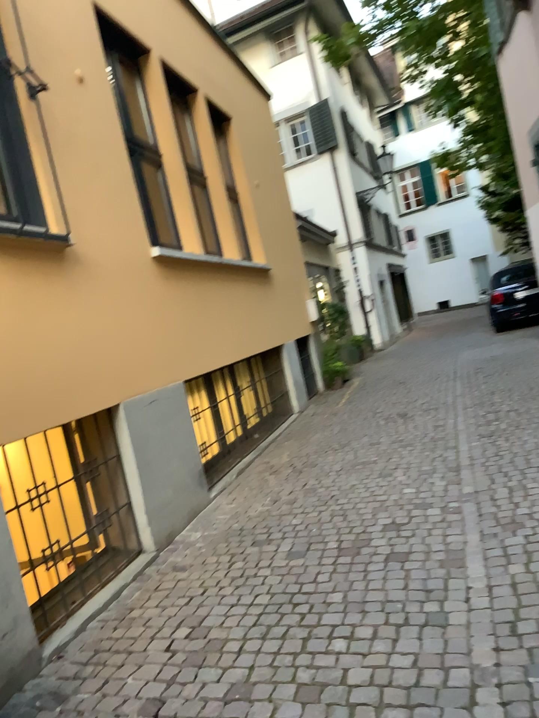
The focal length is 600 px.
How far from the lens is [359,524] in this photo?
3760 mm

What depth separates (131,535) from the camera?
397 cm

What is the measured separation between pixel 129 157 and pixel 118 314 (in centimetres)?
148

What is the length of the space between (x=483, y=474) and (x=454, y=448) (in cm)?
73

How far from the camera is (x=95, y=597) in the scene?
3.33m

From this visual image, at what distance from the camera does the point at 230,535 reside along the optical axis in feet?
13.2

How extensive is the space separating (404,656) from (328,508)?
6.09 ft

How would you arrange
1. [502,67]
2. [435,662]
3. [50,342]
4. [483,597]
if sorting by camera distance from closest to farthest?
1. [502,67]
2. [435,662]
3. [483,597]
4. [50,342]

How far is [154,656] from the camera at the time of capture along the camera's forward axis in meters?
2.68

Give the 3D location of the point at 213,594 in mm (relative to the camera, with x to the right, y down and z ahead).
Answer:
(-290, 1290, 3180)

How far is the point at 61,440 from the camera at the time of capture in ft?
12.1

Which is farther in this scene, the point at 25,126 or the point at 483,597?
the point at 25,126

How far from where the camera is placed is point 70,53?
4.25 m

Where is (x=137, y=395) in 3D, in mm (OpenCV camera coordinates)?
(-915, 311, 4207)

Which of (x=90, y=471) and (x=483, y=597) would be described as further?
(x=90, y=471)

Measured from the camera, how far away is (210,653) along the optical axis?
103 inches

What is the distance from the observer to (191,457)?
4.85 metres

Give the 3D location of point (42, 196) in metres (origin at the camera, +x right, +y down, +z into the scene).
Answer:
(-1.36, -0.93, 3.60)

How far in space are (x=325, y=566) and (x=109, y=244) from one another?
2.60 meters

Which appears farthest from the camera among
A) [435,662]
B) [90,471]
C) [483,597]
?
[90,471]

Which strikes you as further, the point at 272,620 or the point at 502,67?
the point at 272,620

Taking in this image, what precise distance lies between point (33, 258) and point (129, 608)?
1995 millimetres

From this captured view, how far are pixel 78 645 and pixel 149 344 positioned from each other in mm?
2172
